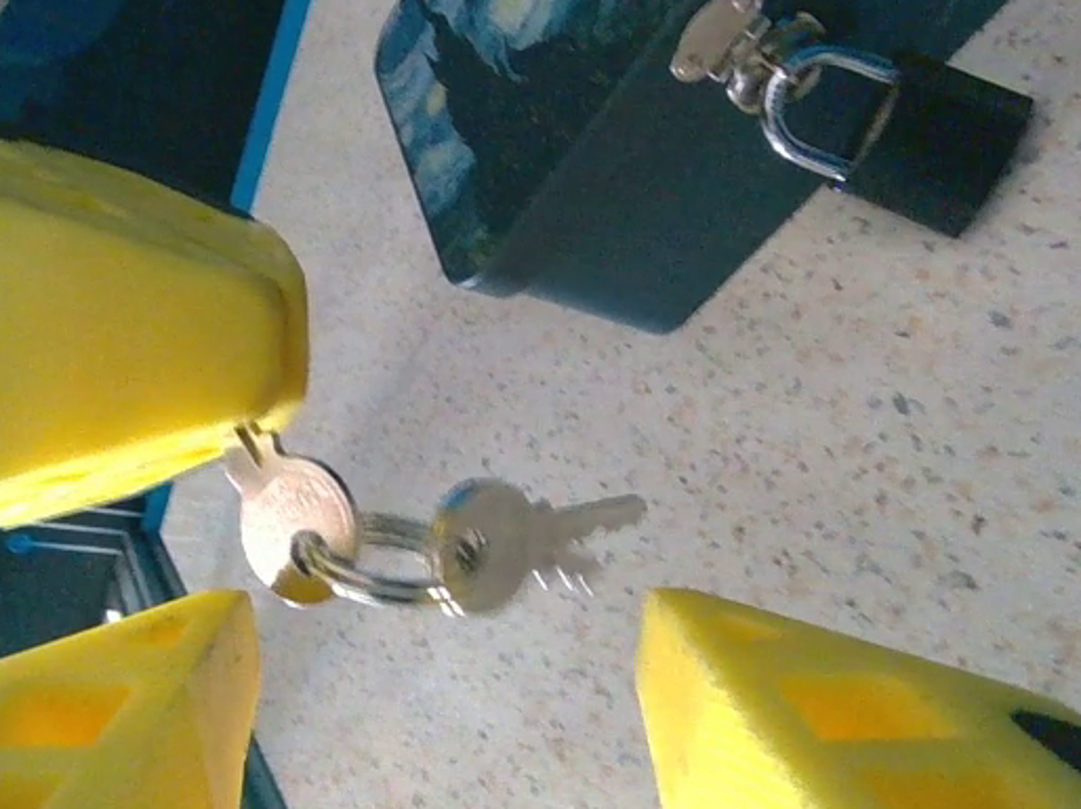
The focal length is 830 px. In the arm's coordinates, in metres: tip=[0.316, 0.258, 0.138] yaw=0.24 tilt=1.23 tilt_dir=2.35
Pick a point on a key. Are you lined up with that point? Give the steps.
Key: pixel (297, 520)
Where the gripper would land if it went straight down: (991, 674)
Offset right in the image ≈ -0.012 m
Offset up in the image ≈ 0.013 m
Image right, in the arm's axes = (cos(yaw), sin(yaw)) = (cos(0.24), sin(0.24)) = (0.971, 0.238)
Image up, in the arm's axes = (-sin(yaw), cos(yaw)) = (-0.238, 0.971)
Move = offset right × image right + offset up × image up = -0.012 × (0.971, 0.238) + 0.013 × (-0.238, 0.971) = (-0.015, 0.010) m
Target = tip + move = (0.316, 0.258) + (-0.015, 0.010) = (0.301, 0.268) m
Length of the move = √((-0.015)² + 0.010²) = 0.018 m
Lined up (within 0.02 m)? 0.018 < 0.02, so yes
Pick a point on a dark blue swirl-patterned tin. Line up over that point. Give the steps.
Dark blue swirl-patterned tin: pixel (640, 45)
Where the gripper would land if it went straight down: (991, 674)
Offset right in the image ≈ 0.002 m
Offset up in the image ≈ 0.118 m
Image right, in the arm's axes = (cos(yaw), sin(yaw)) = (cos(0.24), sin(0.24)) = (0.971, 0.238)
Image up, in the arm's axes = (-sin(yaw), cos(yaw)) = (-0.238, 0.971)
Move = offset right × image right + offset up × image up = 0.002 × (0.971, 0.238) + 0.118 × (-0.238, 0.971) = (-0.026, 0.115) m
Target = tip + move = (0.316, 0.258) + (-0.026, 0.115) = (0.290, 0.373) m
Length of the move = √((-0.026)² + 0.115²) = 0.118 m
Lined up before moving (within 0.02 m)? 0.118 ≥ 0.02, so no
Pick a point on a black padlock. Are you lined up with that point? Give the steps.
Black padlock: pixel (941, 150)
Where the gripper would land if it went straight down: (991, 674)
Offset right in the image ≈ 0.029 m (as if seen from straight overhead; perspective puts the point's pixel left of the landing spot)
Offset up in the image ≈ 0.098 m
Image right, in the arm's axes = (cos(yaw), sin(yaw)) = (cos(0.24), sin(0.24)) = (0.971, 0.238)
Image up, in the arm's axes = (-sin(yaw), cos(yaw)) = (-0.238, 0.971)
Move = offset right × image right + offset up × image up = 0.029 × (0.971, 0.238) + 0.098 × (-0.238, 0.971) = (0.005, 0.102) m
Target = tip + move = (0.316, 0.258) + (0.005, 0.102) = (0.321, 0.360) m
Length of the move = √(0.005² + 0.102²) = 0.102 m
Lined up (within 0.02 m)? 0.102 ≥ 0.02, so no
